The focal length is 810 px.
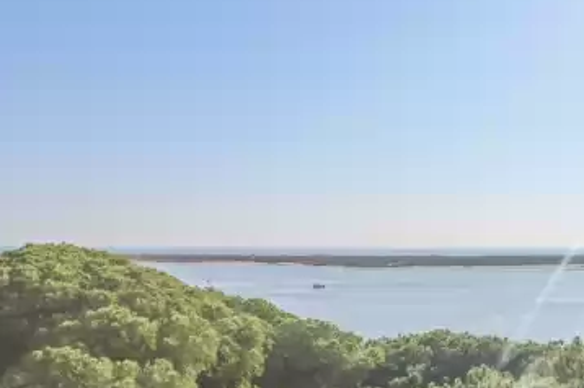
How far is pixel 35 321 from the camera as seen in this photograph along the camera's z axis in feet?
54.3

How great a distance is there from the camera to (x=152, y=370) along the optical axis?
46.9ft

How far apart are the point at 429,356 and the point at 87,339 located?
9885mm

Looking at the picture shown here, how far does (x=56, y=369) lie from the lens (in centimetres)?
1364

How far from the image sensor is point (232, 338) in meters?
17.7

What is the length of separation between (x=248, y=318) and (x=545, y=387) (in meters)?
10.5

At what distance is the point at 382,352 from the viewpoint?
831 inches

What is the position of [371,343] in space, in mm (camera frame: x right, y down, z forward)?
(2318, 4287, 23162)

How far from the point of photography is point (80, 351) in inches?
559

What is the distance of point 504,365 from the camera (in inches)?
823

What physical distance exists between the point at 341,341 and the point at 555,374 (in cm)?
1093

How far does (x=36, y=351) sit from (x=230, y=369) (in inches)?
172

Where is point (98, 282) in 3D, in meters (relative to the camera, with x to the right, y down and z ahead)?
(-4.16, 1.94, 18.32)

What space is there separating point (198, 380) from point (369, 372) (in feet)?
17.7

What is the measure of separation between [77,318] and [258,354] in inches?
158

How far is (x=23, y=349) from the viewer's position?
1615cm

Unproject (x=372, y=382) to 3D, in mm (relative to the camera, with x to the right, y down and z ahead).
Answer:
(2117, 4839, 20748)

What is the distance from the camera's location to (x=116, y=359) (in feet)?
49.1
